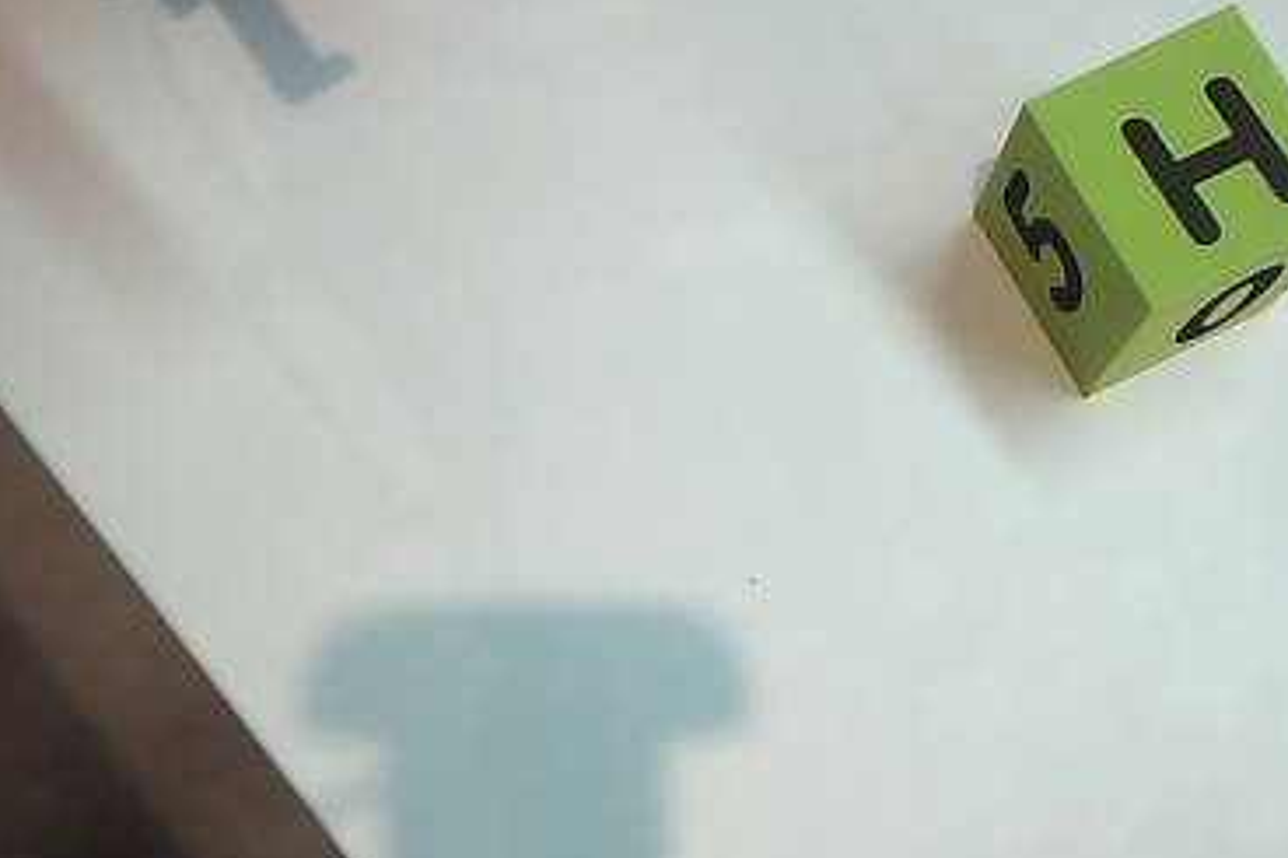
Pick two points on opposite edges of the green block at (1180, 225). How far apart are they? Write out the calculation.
Actual size ≈ 6.3 cm
Edges: (1087, 74), (1238, 319)
Size in the image = sqrt((1238 - 1087)^2 + (319 - 74)^2) = 288 px
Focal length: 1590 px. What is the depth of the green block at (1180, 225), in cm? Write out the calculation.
Distance = focal length * actual size / size in the image = 1590 * 6.3 / 288 = 34.8 cm
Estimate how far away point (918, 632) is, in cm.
34.6
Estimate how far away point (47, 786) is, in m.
1.08
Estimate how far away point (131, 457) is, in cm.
35.6
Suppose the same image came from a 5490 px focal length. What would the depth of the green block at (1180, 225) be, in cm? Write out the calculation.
Distance = focal length * actual size / size in the image = 5490 * 6.3 / 288 = 120.1 cm
